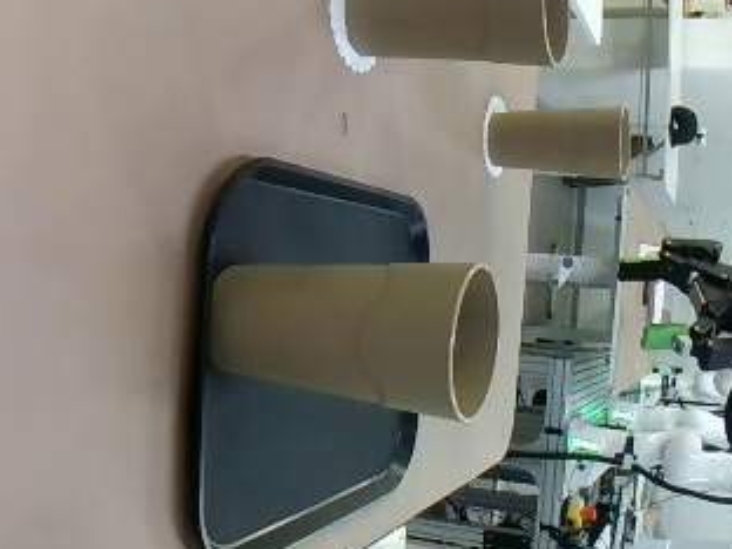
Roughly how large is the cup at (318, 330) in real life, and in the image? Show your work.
Physical span ~ 16.7 cm
Edges: (211, 322), (497, 345)
Span in pixels = sqrt((497 - 211)**2 + (345 - 322)**2) = 287 px
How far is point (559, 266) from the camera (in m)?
2.367
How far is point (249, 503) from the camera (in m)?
0.548
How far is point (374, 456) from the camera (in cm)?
73.6
